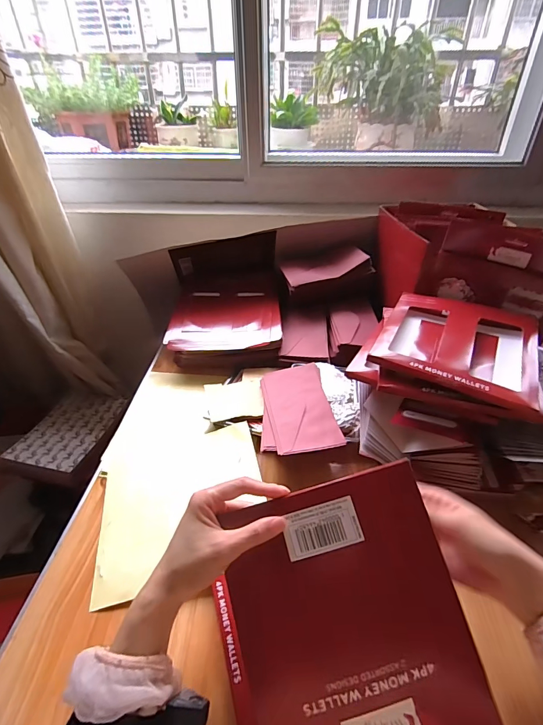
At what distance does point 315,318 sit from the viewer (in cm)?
81.2

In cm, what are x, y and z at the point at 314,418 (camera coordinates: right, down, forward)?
(6.4, 8.3, 56.1)

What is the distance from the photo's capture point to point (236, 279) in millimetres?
884

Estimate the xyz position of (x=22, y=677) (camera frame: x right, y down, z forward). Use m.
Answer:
(-0.240, 0.304, 0.361)

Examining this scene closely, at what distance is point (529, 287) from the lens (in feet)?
1.941

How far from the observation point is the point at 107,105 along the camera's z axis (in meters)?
1.095

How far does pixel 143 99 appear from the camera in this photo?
4.176 feet

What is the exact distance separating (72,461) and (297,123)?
1197mm

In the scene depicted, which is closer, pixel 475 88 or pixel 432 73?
pixel 432 73

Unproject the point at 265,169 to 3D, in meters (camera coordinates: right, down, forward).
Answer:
(-0.013, -0.440, 0.851)

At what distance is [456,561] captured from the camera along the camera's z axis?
0.361 m

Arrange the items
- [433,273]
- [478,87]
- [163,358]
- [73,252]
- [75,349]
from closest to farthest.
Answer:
[433,273] → [163,358] → [73,252] → [75,349] → [478,87]

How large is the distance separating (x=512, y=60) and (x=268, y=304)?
1075mm

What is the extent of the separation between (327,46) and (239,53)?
1.947 ft

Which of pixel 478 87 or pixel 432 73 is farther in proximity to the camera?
pixel 478 87

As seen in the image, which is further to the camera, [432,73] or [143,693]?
[432,73]

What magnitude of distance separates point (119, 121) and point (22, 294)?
0.715 metres

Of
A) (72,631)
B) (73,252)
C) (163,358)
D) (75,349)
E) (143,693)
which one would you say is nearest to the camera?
(143,693)

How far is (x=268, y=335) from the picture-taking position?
714mm

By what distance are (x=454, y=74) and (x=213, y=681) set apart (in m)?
1.610

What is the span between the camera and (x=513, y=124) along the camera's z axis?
0.826m

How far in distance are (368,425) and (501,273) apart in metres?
0.366

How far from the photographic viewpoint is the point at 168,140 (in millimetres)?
1201
